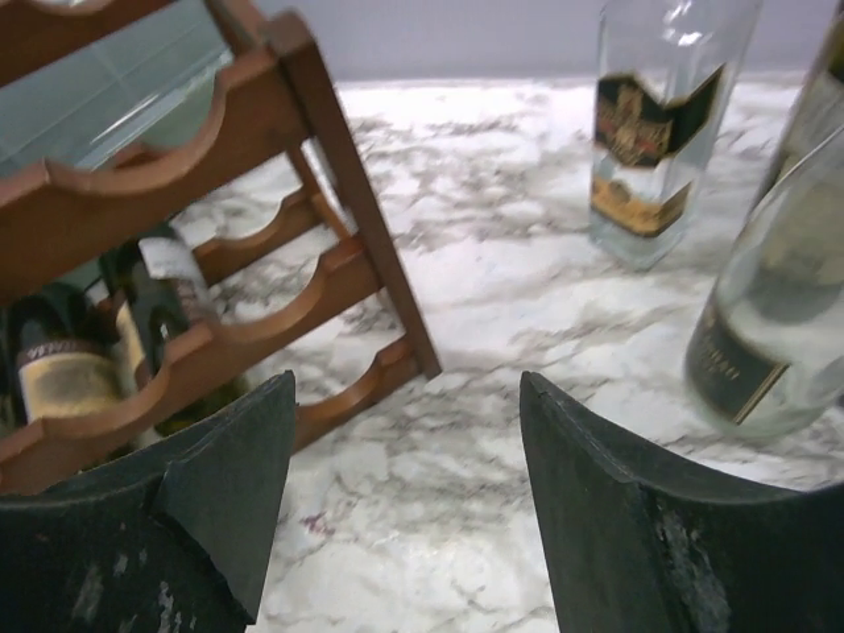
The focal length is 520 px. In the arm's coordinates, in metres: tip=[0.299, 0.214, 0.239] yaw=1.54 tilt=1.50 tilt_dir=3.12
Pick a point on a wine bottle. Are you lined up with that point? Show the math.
Wine bottle: pixel (66, 372)
Going straight down, the gripper lands at: (491, 553)
Offset right in the image ≈ -0.294 m
Offset up in the image ≈ 0.121 m
Image right, in the arm's axes = (cos(yaw), sin(yaw)) = (cos(1.54), sin(1.54)) = (0.031, 1.000)
Image up, in the arm's axes = (-sin(yaw), cos(yaw)) = (-1.000, 0.031)
Move = offset right × image right + offset up × image up = -0.294 × (0.031, 1.000) + 0.121 × (-1.000, 0.031) = (-0.130, -0.290) m
Target = tip + move = (0.299, 0.214) + (-0.130, -0.290) = (0.169, -0.076) m
Length of the move = √((-0.130)² + (-0.290)²) = 0.318 m
Lined up (within 0.02 m)? 0.318 ≥ 0.02, so no
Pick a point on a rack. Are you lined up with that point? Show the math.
Rack: pixel (273, 104)
Going straight down, the gripper lands at: (491, 553)
Offset right in the image ≈ -0.048 m
Offset up in the image ≈ 0.115 m
Image right, in the arm's axes = (cos(yaw), sin(yaw)) = (cos(1.54), sin(1.54)) = (0.031, 1.000)
Image up, in the arm's axes = (-sin(yaw), cos(yaw)) = (-1.000, 0.031)
Move = offset right × image right + offset up × image up = -0.048 × (0.031, 1.000) + 0.115 × (-1.000, 0.031) = (-0.116, -0.044) m
Target = tip + move = (0.299, 0.214) + (-0.116, -0.044) = (0.183, 0.170) m
Length of the move = √((-0.116)² + (-0.044)²) = 0.124 m
Lined up (within 0.02 m)? 0.124 ≥ 0.02, so no
